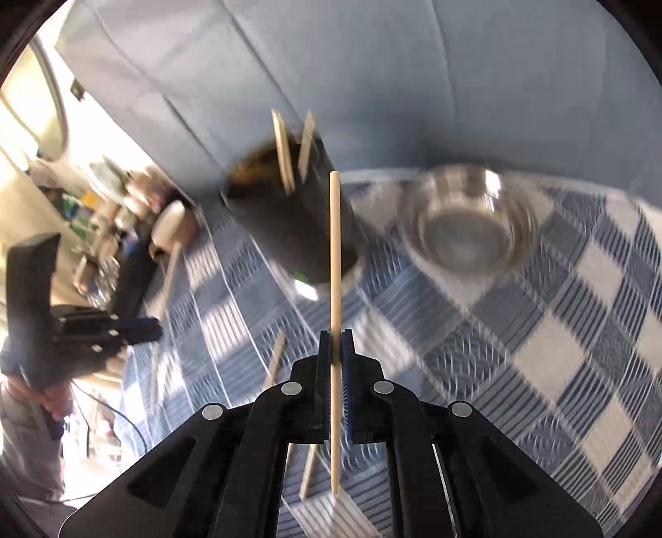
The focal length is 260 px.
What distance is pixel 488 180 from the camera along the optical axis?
0.26m

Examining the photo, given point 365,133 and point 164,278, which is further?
point 164,278

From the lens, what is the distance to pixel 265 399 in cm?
7.6

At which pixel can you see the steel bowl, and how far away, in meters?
[468,232], 0.278 meters

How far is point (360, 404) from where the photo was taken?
7.9 cm

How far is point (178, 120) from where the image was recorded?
1.055 feet

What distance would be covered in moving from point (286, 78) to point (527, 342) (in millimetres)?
407

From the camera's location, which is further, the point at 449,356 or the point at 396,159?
the point at 396,159

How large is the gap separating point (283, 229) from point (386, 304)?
14.2cm

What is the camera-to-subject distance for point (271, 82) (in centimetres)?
25.0

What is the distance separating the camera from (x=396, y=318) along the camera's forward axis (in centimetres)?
26.7

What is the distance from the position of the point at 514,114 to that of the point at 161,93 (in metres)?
0.51

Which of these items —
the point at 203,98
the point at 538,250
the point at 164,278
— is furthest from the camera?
the point at 164,278

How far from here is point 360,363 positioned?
0.10m

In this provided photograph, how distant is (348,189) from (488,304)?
265 mm

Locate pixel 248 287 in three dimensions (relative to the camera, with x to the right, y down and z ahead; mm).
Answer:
(-121, 19, 364)

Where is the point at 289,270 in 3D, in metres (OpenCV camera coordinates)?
(-0.045, -0.005, 0.284)

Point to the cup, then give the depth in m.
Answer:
(286, 232), 0.216 m

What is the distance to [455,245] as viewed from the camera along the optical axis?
0.28 metres
